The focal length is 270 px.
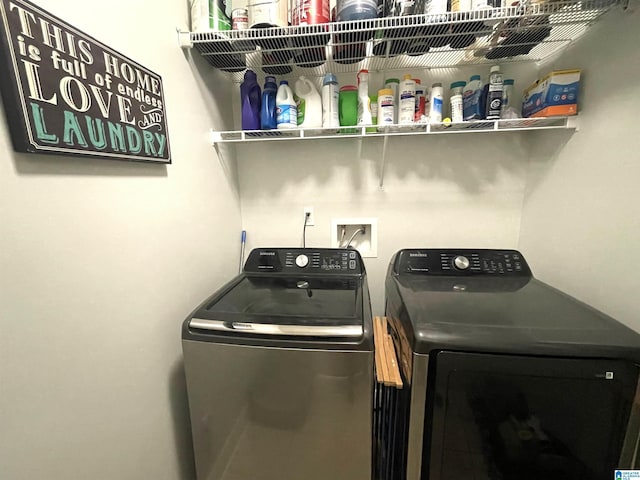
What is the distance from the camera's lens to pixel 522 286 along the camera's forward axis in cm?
113

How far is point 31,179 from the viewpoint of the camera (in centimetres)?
59

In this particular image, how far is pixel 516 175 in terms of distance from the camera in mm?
1487

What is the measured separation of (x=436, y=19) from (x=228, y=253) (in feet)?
4.51

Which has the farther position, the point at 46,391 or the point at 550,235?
the point at 550,235

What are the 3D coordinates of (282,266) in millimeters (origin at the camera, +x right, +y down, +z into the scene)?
(-189, 134, 1387)

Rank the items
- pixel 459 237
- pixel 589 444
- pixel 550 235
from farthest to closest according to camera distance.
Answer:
pixel 459 237
pixel 550 235
pixel 589 444

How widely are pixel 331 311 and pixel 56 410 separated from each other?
750mm

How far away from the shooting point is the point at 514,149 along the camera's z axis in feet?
4.80

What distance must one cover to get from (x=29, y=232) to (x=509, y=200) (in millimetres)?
1919

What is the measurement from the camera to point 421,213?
1.58m

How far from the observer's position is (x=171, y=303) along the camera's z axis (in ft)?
3.39

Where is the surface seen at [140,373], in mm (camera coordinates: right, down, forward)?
(-585, 435, 895)

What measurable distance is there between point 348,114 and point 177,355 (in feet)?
4.26

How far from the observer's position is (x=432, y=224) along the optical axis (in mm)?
1589

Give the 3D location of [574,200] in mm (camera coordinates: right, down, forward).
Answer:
(1057, -164, 1140)

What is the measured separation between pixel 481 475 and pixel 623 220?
969 mm

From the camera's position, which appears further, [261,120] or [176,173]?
[261,120]

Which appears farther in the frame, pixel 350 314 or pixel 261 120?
pixel 261 120

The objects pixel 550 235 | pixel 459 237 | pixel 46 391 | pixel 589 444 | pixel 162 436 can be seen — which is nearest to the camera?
pixel 46 391

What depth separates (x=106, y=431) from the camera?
77 cm

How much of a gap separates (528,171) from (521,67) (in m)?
0.52

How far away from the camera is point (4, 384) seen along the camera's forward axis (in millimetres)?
545
